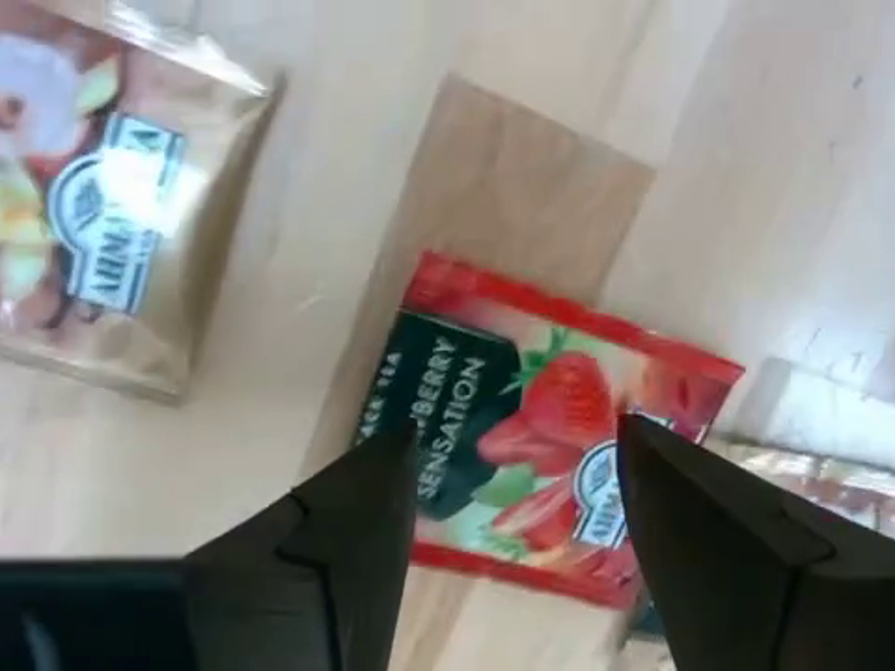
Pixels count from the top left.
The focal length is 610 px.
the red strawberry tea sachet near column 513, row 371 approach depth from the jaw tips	0.6 inches
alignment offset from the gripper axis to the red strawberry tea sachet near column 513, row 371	left by 0.0 inches / up by 0.3 inches
